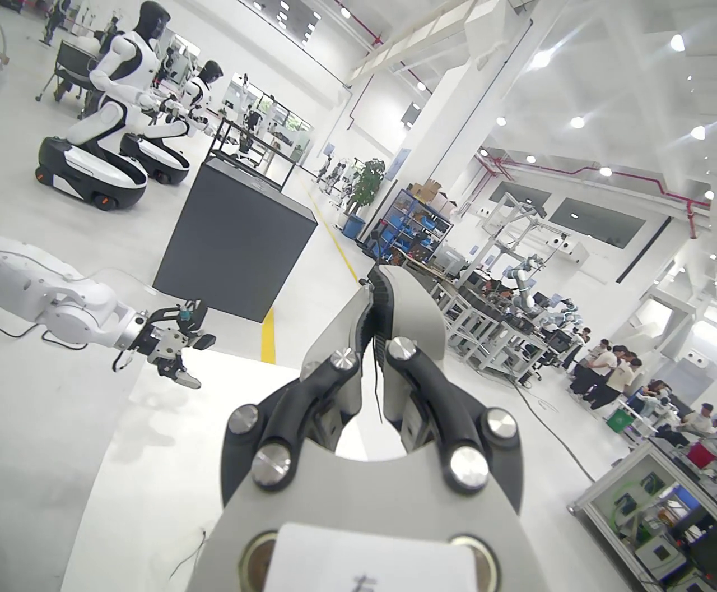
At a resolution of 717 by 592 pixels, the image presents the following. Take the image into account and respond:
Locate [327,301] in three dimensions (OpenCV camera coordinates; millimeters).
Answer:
(-507, 224, 3272)

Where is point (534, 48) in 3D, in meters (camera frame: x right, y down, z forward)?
(2.537, -3.681, 4.007)

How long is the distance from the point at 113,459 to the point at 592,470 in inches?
190.43

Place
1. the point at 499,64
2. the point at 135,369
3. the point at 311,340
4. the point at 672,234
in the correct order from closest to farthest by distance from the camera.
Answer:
the point at 135,369
the point at 311,340
the point at 499,64
the point at 672,234

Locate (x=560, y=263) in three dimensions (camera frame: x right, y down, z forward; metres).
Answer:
(4.626, -0.478, 6.544)

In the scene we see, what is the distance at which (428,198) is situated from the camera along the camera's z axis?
518.4 centimetres

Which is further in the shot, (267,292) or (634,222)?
(634,222)

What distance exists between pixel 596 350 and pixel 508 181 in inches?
184.93

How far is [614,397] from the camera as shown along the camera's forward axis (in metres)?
4.93

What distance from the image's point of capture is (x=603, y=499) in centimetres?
219.0

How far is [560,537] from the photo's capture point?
6.251ft

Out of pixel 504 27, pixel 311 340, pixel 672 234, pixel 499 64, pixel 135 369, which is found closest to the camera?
pixel 135 369

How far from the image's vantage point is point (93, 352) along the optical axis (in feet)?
3.79

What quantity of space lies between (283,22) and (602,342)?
9565mm

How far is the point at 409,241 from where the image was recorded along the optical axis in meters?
5.51

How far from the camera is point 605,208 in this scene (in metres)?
6.26

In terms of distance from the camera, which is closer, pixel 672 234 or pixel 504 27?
pixel 504 27

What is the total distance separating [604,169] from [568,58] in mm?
2759

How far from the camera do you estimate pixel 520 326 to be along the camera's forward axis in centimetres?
400.6

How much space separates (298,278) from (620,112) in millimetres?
6028

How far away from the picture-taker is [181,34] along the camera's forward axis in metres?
4.91

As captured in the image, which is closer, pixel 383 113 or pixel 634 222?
pixel 634 222

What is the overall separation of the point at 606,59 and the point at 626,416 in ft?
19.84
